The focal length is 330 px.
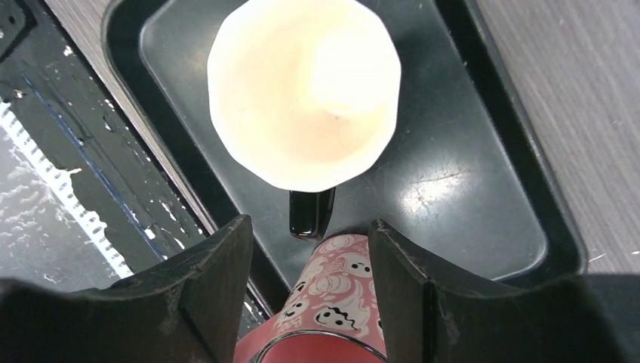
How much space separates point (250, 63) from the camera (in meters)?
0.145

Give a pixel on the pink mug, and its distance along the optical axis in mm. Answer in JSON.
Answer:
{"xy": [333, 303], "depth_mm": 181}

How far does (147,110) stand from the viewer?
0.855 ft

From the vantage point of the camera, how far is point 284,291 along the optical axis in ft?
0.994

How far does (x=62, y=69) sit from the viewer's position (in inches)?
11.44

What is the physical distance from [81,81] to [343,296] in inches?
11.60

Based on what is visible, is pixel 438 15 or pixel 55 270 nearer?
pixel 438 15

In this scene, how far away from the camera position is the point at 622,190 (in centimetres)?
21.5

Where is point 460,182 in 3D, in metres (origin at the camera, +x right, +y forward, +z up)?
(0.105, 0.239, 0.002)

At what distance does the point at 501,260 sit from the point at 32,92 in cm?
43.7

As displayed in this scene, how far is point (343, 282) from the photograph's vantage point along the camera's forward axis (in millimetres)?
201

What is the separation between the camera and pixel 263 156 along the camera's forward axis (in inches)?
6.08

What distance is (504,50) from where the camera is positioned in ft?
0.682

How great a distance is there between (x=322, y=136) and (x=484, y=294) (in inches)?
4.64

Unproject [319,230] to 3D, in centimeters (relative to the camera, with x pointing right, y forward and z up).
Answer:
(0.2, 16.7, -2.3)

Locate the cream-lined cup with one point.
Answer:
(302,91)

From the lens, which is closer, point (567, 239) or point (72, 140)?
point (567, 239)

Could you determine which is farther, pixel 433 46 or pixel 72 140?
pixel 72 140

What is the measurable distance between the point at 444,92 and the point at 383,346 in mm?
166
